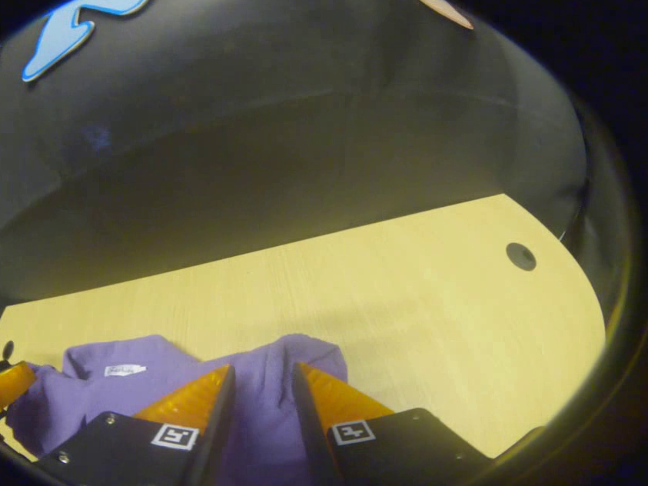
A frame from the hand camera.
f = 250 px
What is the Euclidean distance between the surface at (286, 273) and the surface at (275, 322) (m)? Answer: 0.073 m
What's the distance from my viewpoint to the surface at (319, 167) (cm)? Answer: 27.2 cm
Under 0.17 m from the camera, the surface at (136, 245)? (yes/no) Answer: No
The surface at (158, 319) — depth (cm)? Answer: 22.4 cm
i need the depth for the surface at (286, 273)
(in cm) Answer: 28.1 cm
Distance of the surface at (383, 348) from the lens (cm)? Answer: 20.2 cm
